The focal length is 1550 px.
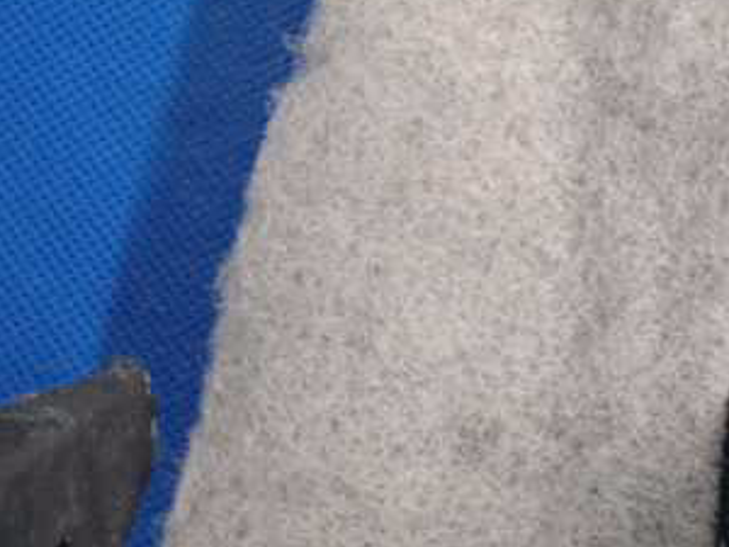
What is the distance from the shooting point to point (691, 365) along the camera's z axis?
15.3cm

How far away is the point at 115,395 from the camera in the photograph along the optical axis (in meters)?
0.154

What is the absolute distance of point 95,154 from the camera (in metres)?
0.213

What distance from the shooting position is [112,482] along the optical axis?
0.153 metres

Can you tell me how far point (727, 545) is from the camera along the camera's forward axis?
0.152 m

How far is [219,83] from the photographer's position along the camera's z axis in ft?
0.698

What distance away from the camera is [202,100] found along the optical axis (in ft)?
0.697

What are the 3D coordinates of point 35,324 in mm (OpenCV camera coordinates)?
(-44, 7, 207)

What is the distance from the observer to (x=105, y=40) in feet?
0.718

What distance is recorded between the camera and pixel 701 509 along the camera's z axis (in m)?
0.152
